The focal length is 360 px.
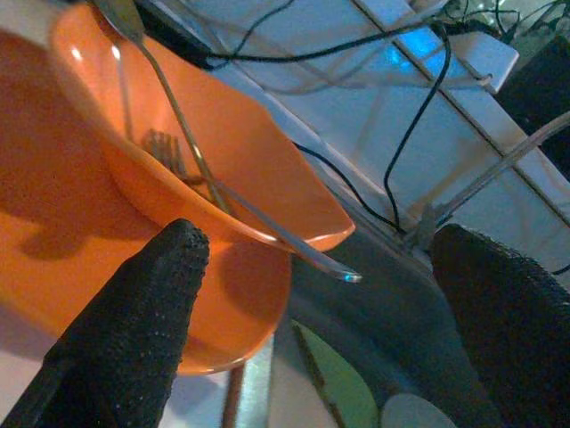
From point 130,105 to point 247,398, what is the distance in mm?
180

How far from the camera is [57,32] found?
0.168 m

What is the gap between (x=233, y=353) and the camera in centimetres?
16.8

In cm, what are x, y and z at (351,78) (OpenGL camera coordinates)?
(8.2, 18.4, -47.4)

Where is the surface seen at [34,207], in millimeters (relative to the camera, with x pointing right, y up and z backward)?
(-114, 4, -160)

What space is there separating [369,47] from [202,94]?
0.903 feet

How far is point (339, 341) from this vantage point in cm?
55.8

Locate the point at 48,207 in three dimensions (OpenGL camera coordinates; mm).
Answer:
(-112, 4, -165)

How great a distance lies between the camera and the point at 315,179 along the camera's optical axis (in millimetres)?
284

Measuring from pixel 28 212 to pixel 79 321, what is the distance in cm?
12.2

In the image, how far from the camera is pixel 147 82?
22.6 centimetres

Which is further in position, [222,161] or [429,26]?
[429,26]

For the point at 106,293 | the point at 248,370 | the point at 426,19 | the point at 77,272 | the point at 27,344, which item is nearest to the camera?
the point at 106,293

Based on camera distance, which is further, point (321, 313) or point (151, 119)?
point (321, 313)

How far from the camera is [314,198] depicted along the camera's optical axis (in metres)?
0.271

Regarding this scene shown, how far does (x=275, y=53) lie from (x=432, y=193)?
31.2cm

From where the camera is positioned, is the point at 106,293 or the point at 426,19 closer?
the point at 106,293

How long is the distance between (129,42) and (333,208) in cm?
16.8

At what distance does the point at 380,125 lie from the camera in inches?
20.06

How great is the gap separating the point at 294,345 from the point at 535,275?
0.177m

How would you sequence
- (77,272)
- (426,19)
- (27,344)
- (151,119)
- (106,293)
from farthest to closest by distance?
(426,19)
(151,119)
(77,272)
(27,344)
(106,293)

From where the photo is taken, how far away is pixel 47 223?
0.159 meters

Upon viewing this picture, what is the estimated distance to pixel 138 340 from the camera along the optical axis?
6.3cm
